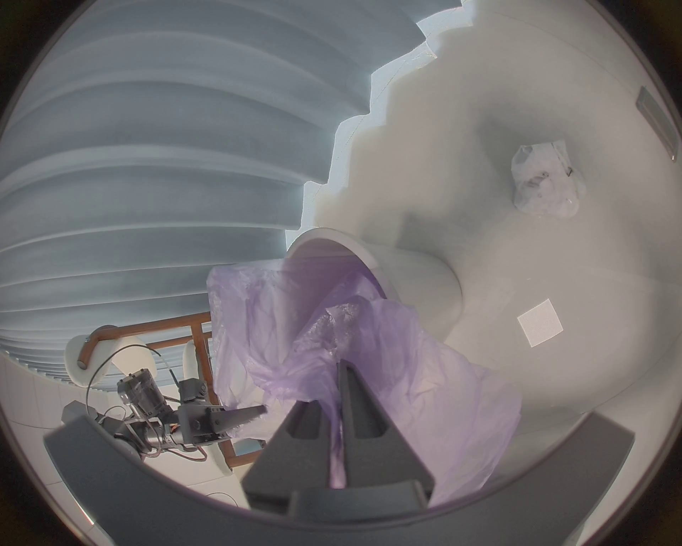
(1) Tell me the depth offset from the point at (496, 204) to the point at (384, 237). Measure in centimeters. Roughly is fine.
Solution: Looks like 18 centimetres.
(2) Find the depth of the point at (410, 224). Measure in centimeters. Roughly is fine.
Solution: Estimated at 35 centimetres.
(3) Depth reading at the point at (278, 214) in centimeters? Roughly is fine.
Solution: Somewhere near 55 centimetres.
